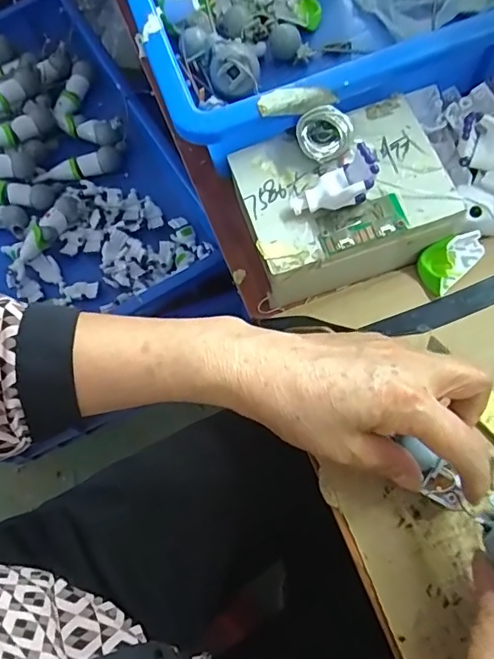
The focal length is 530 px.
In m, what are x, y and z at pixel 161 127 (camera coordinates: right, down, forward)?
(-0.117, -0.275, 0.718)

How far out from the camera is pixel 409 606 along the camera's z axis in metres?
0.285

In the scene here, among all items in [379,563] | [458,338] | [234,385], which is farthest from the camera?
[458,338]

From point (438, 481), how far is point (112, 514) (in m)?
0.226

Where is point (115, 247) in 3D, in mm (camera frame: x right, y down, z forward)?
(-180, -112, 723)

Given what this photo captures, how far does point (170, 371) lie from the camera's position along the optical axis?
0.258m

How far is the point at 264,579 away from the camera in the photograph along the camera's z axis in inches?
17.56

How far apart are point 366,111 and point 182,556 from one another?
1.093 ft

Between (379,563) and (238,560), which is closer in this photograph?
(379,563)

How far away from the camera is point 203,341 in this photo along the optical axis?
0.867 feet

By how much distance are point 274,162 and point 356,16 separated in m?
0.193

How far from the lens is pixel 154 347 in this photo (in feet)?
0.861

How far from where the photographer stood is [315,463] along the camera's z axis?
1.033 feet

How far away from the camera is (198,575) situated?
0.388 metres

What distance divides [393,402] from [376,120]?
189 millimetres

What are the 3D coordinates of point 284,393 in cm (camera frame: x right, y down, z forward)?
(1.8, 3.1, 25.3)

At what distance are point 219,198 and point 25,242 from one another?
433 millimetres

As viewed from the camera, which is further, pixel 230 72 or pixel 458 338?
pixel 230 72

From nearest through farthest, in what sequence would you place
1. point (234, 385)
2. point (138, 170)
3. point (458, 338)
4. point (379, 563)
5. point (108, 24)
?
point (234, 385) → point (379, 563) → point (458, 338) → point (138, 170) → point (108, 24)

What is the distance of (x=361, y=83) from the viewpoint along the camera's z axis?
31.7cm

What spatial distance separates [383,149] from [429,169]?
0.030 m

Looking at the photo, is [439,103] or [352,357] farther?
[439,103]

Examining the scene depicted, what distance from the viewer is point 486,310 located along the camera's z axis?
1.084ft
